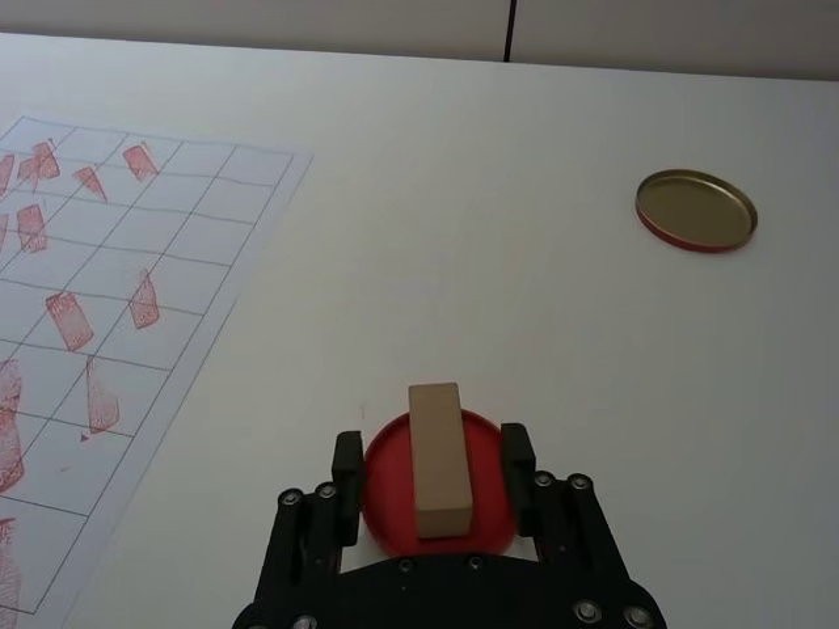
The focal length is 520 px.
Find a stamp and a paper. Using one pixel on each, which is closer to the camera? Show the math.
Stamp: at (439, 461), depth ~ 17.3 cm
Paper: at (119, 329), depth ~ 24.9 cm
Compare the depths: 17.3 < 24.9
Closer: stamp
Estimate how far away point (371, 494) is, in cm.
19.8
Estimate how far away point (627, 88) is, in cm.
37.1
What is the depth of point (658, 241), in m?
0.288
